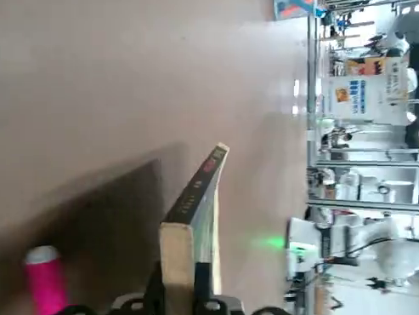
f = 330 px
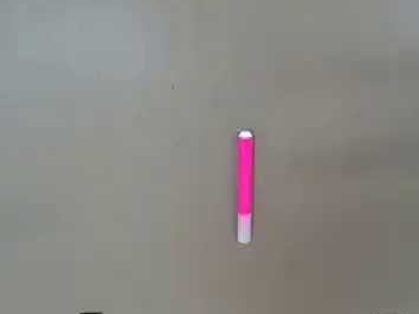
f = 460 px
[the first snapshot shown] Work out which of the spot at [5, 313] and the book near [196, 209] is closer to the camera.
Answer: The book near [196, 209].
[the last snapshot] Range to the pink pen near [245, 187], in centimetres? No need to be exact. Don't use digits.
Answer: Fifty-four centimetres.
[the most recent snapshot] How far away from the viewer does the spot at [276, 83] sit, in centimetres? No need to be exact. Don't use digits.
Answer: Fifty-one centimetres.
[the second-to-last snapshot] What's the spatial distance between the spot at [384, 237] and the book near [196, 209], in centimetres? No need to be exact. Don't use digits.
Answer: One hundred thirteen centimetres.
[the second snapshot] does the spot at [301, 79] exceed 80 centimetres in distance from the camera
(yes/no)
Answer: No.
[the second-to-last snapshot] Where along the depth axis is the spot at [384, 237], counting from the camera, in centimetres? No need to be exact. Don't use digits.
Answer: One hundred eight centimetres.
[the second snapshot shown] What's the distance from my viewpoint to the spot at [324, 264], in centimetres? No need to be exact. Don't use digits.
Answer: Fifty-six centimetres.
